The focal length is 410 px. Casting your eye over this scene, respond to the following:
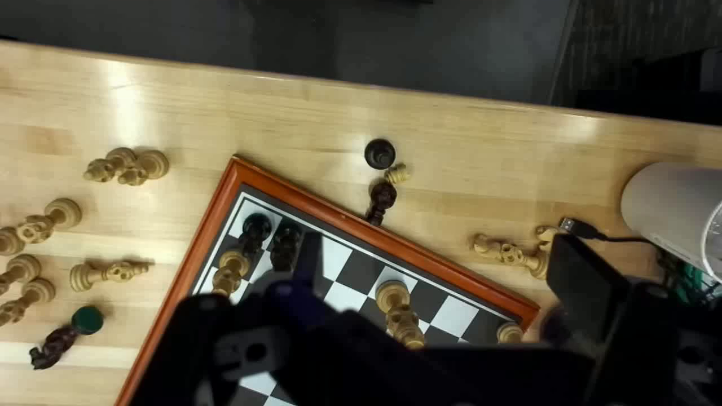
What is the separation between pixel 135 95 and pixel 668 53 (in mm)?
1424

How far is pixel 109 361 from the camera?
460mm

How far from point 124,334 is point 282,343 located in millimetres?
428

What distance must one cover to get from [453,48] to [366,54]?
9.87 inches

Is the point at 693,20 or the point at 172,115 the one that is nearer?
the point at 172,115

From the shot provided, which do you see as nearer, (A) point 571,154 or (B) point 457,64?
(A) point 571,154

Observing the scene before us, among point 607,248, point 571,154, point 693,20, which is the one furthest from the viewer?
point 693,20

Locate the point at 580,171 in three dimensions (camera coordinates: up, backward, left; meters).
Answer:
(0.035, -0.442, -0.233)

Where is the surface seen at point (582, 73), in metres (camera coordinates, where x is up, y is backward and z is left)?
(0.385, -1.222, -0.651)

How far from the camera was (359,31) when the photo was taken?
3.802 feet

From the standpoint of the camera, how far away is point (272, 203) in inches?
16.09

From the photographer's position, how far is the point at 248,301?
0.385ft

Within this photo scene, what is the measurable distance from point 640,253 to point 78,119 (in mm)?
607

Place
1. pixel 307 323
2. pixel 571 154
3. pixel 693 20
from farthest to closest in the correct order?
1. pixel 693 20
2. pixel 571 154
3. pixel 307 323

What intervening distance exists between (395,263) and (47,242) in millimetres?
356

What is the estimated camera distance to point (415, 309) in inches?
17.72

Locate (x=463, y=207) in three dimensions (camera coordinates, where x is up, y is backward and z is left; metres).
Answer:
(-0.003, -0.444, -0.109)

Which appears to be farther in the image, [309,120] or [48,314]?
[48,314]

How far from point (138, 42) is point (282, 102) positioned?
3.150 ft

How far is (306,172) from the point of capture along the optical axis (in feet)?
1.381

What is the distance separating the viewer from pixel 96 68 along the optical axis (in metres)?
0.378

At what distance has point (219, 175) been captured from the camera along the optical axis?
1.363 ft

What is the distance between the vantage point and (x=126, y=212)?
1.374 ft
